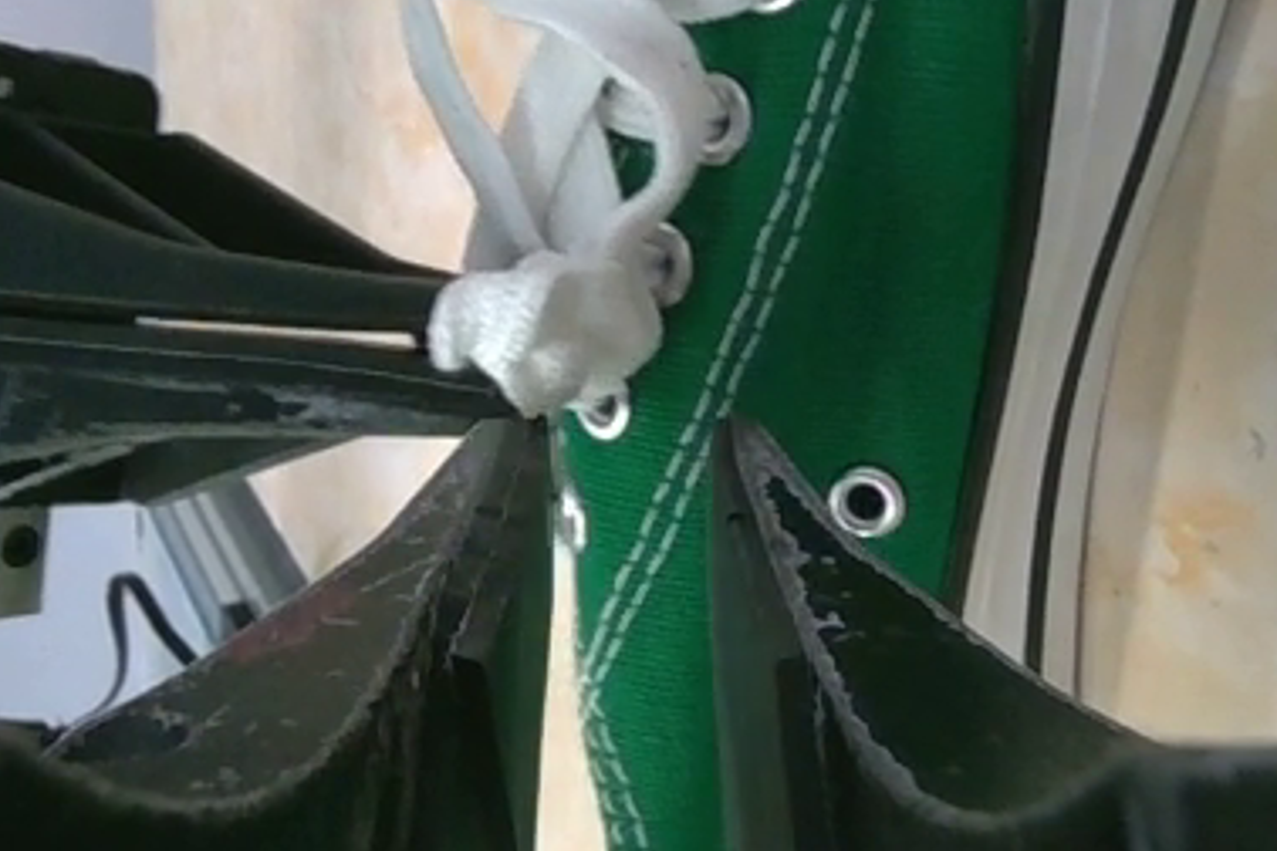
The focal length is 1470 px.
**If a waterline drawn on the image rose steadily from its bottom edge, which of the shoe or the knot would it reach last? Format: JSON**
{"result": "the shoe"}

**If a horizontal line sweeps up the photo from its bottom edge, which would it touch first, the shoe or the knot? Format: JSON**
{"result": "the knot"}

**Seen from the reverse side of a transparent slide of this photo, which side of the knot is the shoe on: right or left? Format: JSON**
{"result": "left"}

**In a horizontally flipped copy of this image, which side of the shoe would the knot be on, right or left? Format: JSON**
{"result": "right"}

